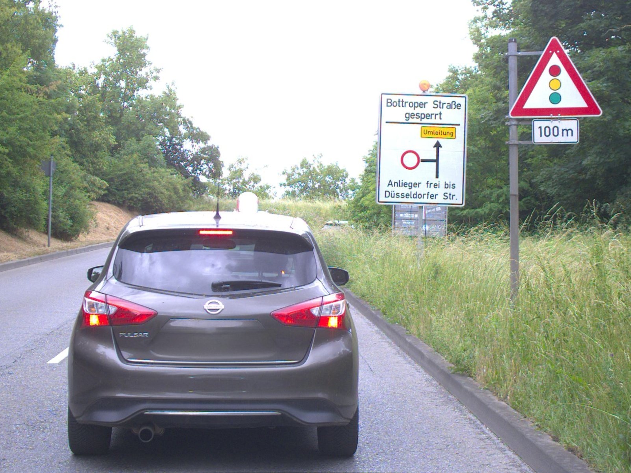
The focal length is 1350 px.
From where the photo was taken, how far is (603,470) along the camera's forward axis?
7299 millimetres

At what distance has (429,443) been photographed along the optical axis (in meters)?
9.27

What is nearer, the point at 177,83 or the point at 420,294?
the point at 420,294

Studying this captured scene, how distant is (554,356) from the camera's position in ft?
30.2

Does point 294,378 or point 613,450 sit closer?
point 613,450

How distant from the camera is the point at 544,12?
3311 centimetres

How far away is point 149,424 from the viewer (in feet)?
25.0

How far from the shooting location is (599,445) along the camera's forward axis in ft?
24.8

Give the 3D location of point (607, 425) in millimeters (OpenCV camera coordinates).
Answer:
(1625, 1049, 7553)

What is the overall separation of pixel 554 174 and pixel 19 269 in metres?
15.1

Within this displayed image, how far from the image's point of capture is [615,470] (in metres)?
7.02

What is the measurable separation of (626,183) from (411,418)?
27993mm

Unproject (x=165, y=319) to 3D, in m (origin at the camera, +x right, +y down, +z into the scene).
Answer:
(-0.85, 0.47, 7.69)

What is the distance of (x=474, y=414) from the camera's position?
411 inches

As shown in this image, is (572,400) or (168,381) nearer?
(168,381)

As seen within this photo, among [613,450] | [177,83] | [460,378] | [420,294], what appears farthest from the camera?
[177,83]

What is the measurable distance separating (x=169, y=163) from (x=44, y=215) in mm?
32229

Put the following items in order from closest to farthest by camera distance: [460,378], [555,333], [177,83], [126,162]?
[555,333] → [460,378] → [126,162] → [177,83]

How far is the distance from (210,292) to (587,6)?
85.9ft

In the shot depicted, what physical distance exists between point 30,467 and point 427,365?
6.40 metres

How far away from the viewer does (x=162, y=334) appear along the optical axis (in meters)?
7.74

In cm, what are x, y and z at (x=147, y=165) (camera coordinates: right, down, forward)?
(-913, -382, 7335)

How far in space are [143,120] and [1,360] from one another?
64.5 m
